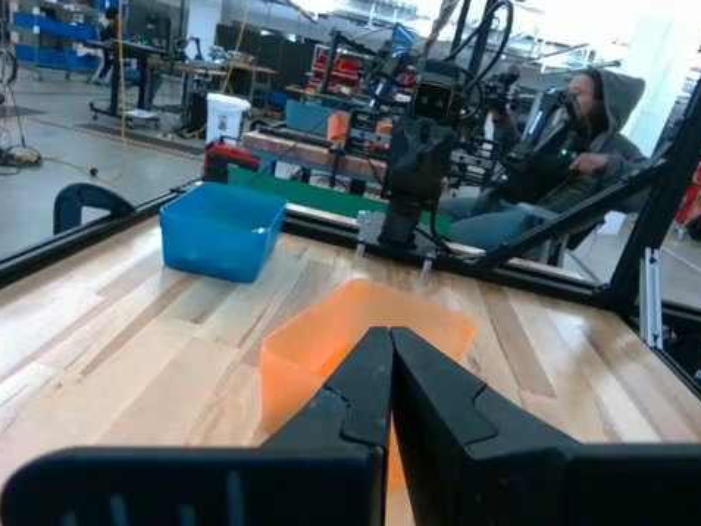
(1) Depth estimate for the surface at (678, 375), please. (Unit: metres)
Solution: 0.58 metres
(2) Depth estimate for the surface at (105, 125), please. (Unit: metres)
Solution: 5.05 metres
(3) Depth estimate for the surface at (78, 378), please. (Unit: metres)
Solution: 0.35 metres
